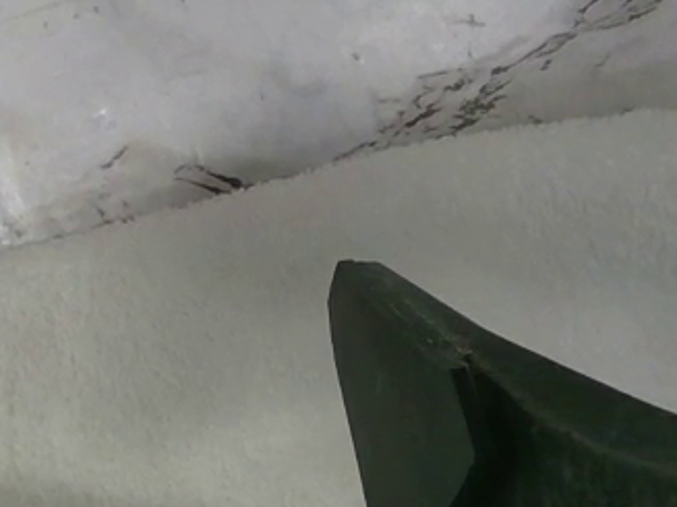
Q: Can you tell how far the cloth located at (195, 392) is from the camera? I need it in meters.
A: Around 0.219 meters.
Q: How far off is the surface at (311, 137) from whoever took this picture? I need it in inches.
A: Maybe 8.2 inches.
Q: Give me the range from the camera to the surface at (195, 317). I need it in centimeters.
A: About 21.6 centimeters from the camera.
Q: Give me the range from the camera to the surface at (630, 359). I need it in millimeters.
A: The surface at (630, 359) sits about 216 millimeters away.
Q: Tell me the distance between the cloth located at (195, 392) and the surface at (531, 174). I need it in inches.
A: 3.6 inches or so.
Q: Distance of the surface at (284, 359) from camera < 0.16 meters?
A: no
